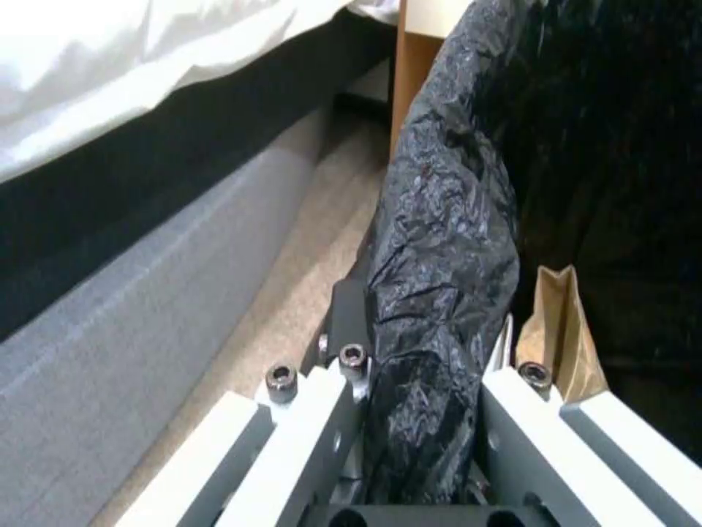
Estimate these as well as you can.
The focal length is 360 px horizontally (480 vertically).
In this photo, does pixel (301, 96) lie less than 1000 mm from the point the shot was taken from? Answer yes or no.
yes
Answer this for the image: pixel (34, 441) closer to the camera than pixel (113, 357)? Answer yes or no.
yes
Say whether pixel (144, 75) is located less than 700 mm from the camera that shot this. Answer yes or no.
yes
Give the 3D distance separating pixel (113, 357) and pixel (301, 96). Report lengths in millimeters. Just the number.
402
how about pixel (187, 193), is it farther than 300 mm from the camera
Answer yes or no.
yes
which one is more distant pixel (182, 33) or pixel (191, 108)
pixel (191, 108)
